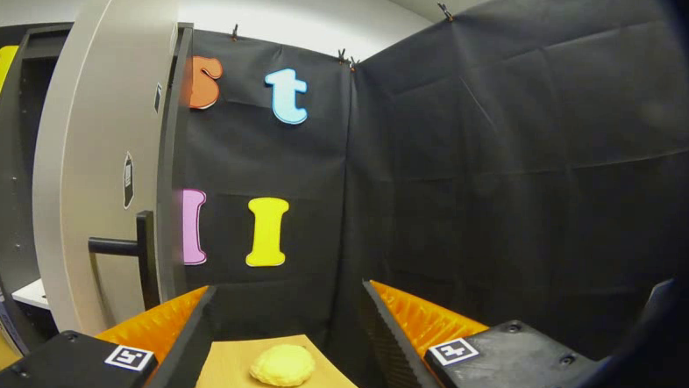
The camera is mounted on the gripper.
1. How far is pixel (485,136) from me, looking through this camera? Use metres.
Roughly 0.625 m from the viewpoint.
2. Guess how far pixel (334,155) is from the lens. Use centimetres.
103.6 cm from the camera.
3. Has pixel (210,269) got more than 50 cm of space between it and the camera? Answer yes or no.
Yes
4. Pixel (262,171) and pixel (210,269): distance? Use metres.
~0.406 m
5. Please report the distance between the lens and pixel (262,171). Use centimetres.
89.6 cm or so.
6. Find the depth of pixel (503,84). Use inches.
About 22.7 in from the camera.
